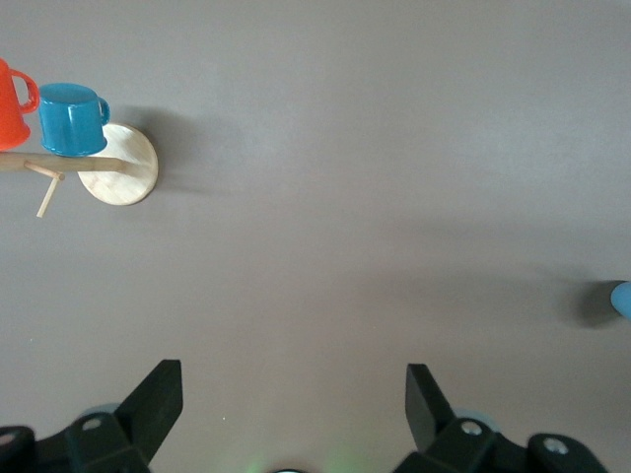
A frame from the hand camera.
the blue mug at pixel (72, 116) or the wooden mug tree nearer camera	the blue mug
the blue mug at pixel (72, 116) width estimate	87 mm
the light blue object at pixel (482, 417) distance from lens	686 mm
